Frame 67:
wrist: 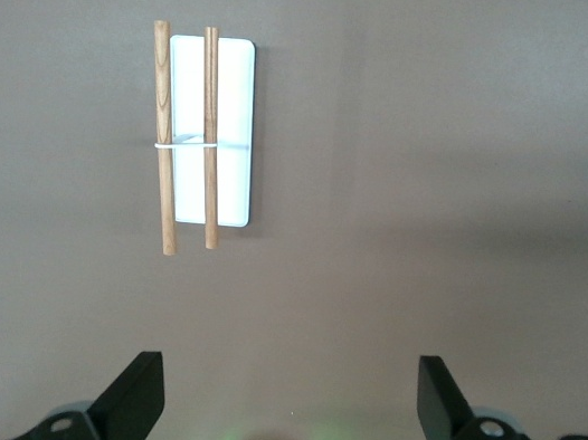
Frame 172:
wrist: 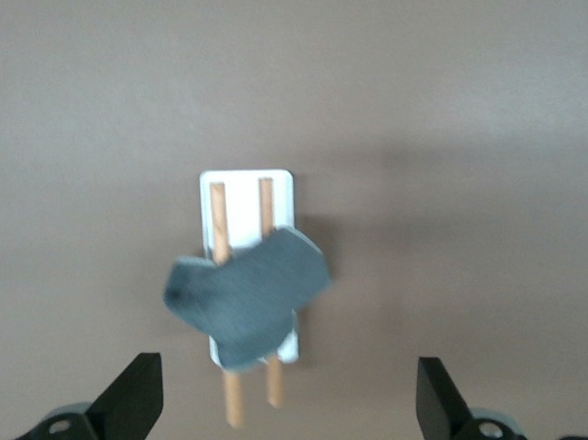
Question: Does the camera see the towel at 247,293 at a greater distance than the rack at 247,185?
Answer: nope

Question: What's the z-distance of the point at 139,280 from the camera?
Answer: 52.8 centimeters

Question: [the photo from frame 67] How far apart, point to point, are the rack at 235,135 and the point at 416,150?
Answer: 23.3 centimeters

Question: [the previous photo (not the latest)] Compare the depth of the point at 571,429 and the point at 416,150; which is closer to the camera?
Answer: the point at 416,150

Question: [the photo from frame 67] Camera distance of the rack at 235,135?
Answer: 56.0 centimeters

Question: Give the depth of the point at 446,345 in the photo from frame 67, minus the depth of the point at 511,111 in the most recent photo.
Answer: 11.5 centimeters

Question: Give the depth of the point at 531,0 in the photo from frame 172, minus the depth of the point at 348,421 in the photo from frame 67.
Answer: -18.7 centimeters

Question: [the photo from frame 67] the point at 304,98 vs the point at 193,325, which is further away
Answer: the point at 193,325

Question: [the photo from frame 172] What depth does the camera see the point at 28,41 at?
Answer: 47.7 centimeters

